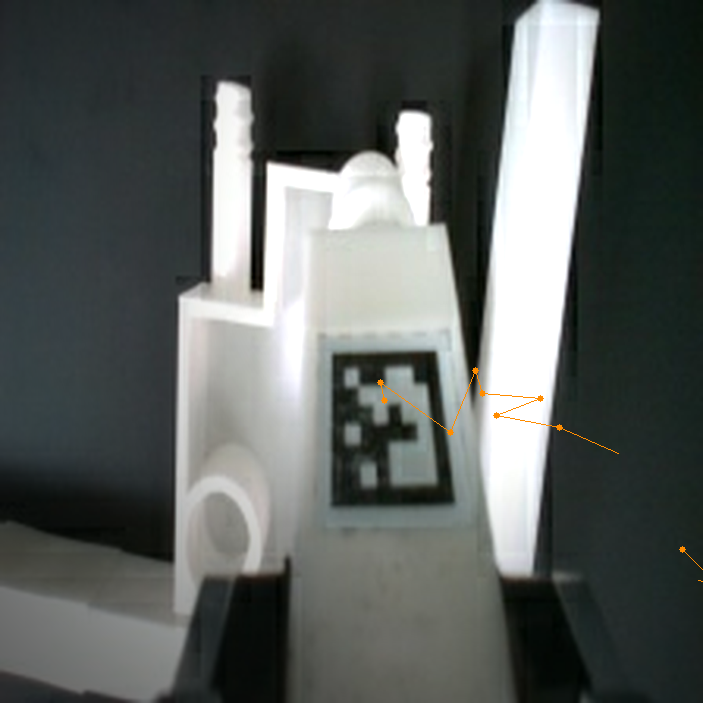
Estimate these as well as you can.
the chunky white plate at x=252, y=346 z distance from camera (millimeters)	216
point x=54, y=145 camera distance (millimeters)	207
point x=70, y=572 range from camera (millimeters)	203
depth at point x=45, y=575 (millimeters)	200
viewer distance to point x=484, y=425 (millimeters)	199
